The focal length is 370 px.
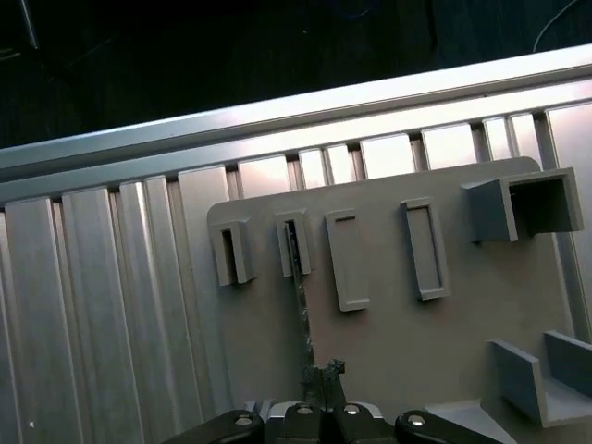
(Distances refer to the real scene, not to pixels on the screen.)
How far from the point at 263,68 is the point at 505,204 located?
1.009 meters

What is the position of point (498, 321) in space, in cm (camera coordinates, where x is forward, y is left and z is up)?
(22.0, -12.3, -5.7)

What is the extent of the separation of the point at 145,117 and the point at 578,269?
3.618 ft

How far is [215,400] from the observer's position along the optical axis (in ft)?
0.754

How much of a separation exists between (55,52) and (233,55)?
54.9 centimetres

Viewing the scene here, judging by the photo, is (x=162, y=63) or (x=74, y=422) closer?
(x=74, y=422)

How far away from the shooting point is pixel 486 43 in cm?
105.3

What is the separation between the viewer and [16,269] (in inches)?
9.32

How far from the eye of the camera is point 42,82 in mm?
1098

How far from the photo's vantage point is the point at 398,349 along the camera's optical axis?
221 millimetres

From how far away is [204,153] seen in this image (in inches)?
9.28

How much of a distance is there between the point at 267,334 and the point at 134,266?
9.6cm

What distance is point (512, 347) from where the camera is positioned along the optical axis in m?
0.202

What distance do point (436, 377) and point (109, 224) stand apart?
0.742ft

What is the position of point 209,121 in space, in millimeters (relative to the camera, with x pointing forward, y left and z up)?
(235, 55, 68)

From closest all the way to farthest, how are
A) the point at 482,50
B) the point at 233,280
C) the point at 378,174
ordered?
the point at 233,280 < the point at 378,174 < the point at 482,50

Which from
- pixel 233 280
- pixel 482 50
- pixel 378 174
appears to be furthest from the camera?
pixel 482 50

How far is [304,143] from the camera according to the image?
23.4 cm

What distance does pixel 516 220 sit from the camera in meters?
0.221

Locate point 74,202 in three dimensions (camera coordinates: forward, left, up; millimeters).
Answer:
(237, 144, 16)

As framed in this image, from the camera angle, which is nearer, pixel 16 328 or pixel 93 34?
pixel 16 328

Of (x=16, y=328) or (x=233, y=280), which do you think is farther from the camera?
(x=16, y=328)

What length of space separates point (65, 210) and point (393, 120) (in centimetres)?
22.0
